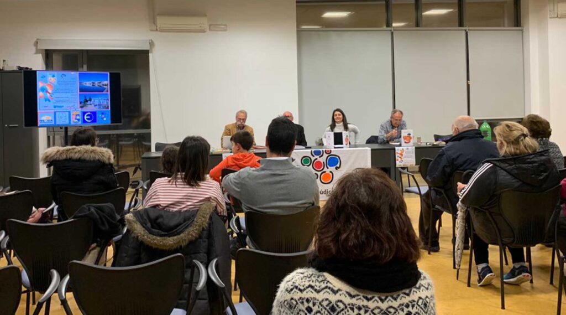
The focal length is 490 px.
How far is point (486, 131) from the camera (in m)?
6.848
